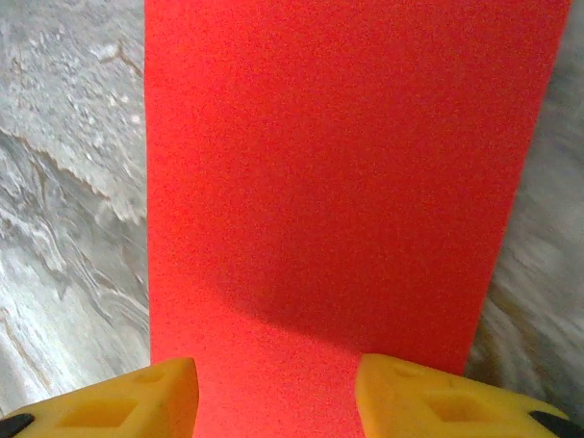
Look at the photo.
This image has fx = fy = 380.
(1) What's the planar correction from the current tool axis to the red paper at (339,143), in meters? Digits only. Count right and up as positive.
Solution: 0.012, 0.054
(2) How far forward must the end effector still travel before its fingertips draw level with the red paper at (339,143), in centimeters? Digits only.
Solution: 1.3
